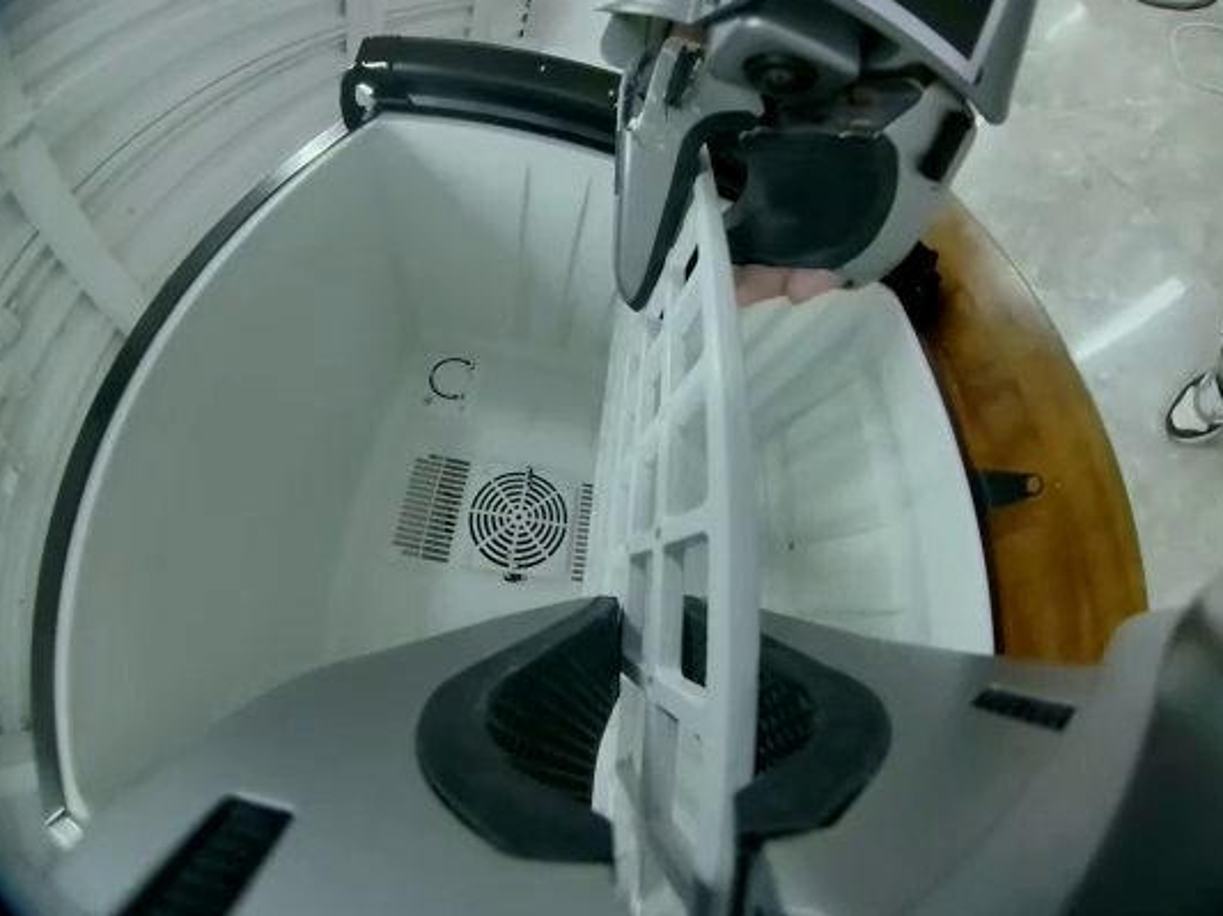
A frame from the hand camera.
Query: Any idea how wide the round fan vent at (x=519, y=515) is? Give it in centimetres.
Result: About 8.4 cm.
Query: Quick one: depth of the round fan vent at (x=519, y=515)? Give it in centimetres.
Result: About 28.8 cm.
